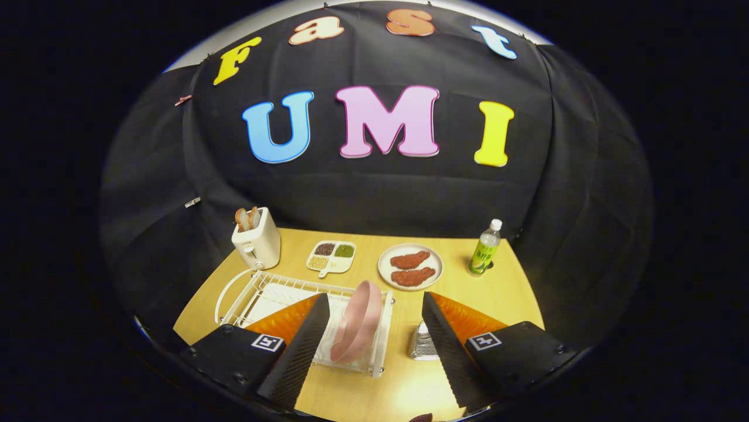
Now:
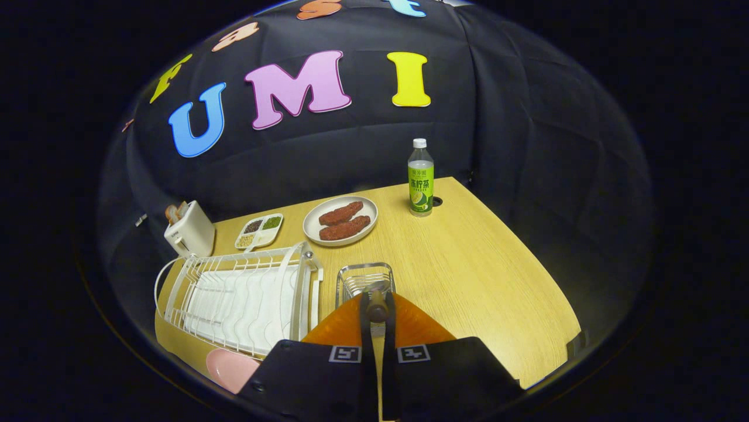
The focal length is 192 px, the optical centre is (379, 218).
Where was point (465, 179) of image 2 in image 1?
[513, 235]
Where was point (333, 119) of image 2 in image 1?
[418, 163]
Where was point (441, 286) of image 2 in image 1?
hidden
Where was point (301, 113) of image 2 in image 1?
[390, 152]
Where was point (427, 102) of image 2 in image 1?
[504, 162]
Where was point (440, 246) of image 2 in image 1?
[481, 305]
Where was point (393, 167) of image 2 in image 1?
[457, 220]
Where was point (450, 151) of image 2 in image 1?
[509, 211]
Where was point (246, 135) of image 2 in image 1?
[331, 158]
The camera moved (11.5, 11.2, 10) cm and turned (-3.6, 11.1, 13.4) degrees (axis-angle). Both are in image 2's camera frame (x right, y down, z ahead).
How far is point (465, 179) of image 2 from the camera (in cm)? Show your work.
In image 1: (513, 235)
Lens distortion: too large to triangulate
Depth ~ 84.2 cm
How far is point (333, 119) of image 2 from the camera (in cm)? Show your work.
In image 1: (418, 163)
Lens distortion: too large to triangulate
Depth ~ 56.4 cm
